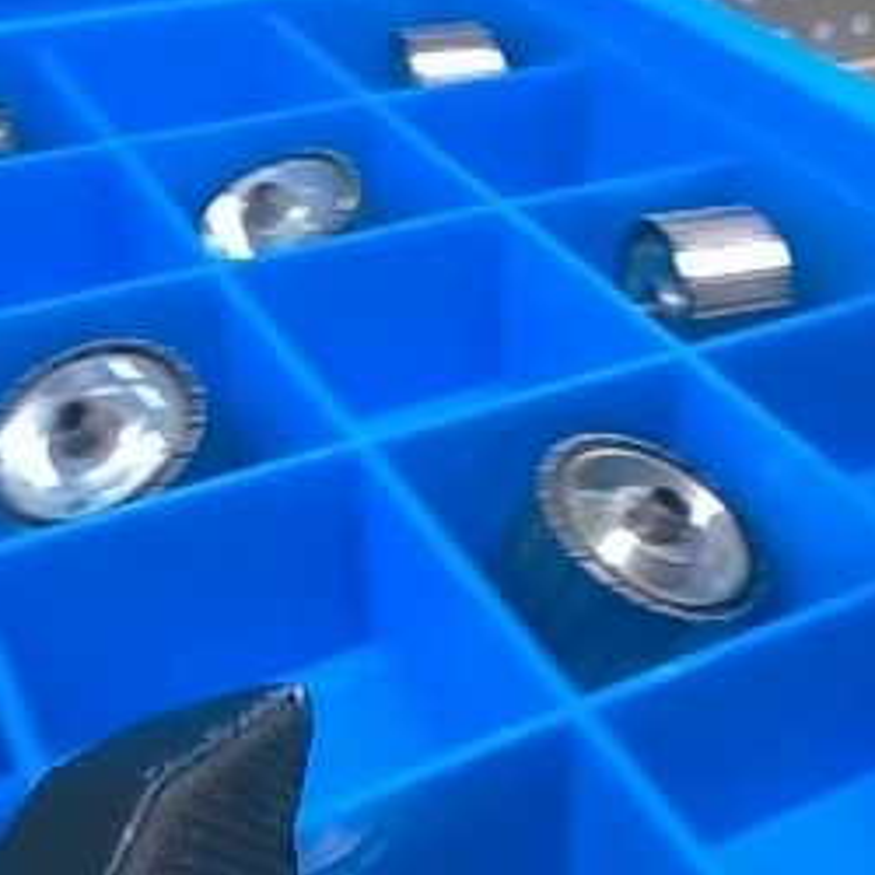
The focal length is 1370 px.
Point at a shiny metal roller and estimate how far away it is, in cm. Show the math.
Position in the image: (701, 267)
Edges: (621, 269), (792, 269)
Size in pixels = 792 − 621 = 171 px
Real size ≈ 3.1 cm
Distance from the camera = focal length × real size / size in pixels = 1370 × 3.1 / 171 = 24.8 cm
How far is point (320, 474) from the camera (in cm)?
18.9
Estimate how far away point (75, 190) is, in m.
0.252
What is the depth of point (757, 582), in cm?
19.7
